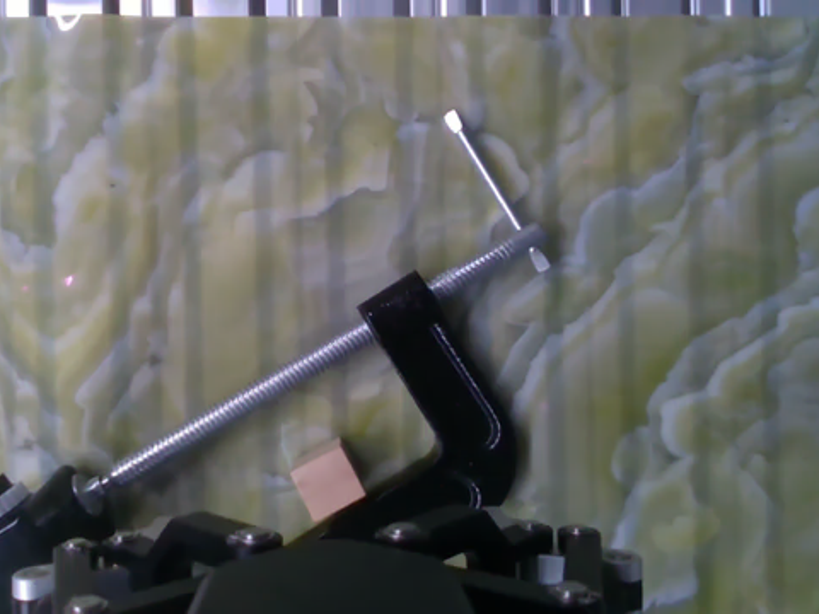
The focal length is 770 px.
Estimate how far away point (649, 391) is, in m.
0.408
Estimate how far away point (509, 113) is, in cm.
40.8
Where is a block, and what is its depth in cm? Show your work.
Pixel: (326, 480)
Edge pixels: (300, 494), (352, 467)
Apparent size = √((352 − 300)² + (494 − 467)²) = 59 px
Actual size ≈ 3.0 cm
Distance from the camera = focal length × actual size / apparent size = 770 × 3.0 / 59 = 39.2 cm
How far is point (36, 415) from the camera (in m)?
0.403
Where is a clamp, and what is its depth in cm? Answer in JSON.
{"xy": [449, 384], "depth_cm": 39.1}
